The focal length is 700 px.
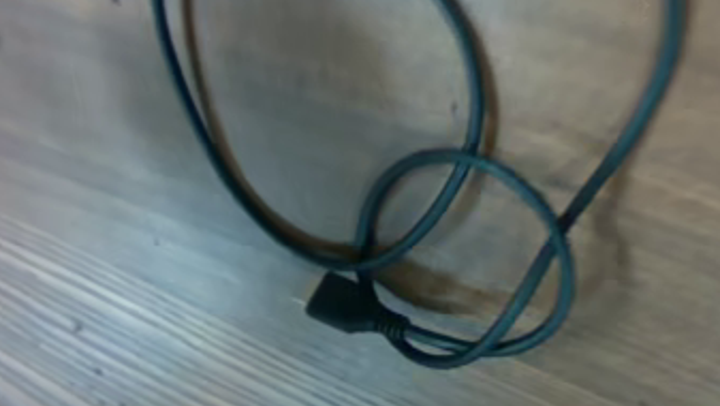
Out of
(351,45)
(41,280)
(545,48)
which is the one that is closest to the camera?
(545,48)

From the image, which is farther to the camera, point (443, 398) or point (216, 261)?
point (216, 261)

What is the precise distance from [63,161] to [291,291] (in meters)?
0.14

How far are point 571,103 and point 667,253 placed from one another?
6.6 centimetres

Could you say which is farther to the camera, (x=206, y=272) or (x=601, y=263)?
(x=206, y=272)

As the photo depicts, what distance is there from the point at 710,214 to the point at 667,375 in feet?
0.22

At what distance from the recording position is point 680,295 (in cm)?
24.3

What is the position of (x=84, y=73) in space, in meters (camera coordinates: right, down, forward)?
(-0.128, -0.061, 0.355)

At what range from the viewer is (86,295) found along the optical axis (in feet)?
1.29

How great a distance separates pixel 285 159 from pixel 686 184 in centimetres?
16.8

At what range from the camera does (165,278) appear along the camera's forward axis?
0.36m

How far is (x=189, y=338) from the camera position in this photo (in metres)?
0.36

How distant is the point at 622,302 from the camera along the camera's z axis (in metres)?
0.25

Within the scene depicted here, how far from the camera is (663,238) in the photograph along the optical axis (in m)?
0.24

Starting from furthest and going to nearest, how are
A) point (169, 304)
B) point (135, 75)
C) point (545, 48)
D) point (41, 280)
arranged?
point (41, 280) → point (169, 304) → point (135, 75) → point (545, 48)

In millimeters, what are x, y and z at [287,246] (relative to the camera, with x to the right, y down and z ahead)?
(-31, 20, 321)

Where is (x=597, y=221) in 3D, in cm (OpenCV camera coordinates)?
(9.0, 0.7, 25.3)

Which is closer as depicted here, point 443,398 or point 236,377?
point 443,398

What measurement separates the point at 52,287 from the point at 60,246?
2.7 cm

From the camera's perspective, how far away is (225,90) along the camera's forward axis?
31.9 centimetres

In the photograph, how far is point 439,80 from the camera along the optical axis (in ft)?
0.89

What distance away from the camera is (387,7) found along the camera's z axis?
0.27 m

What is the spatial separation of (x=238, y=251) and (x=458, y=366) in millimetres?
118
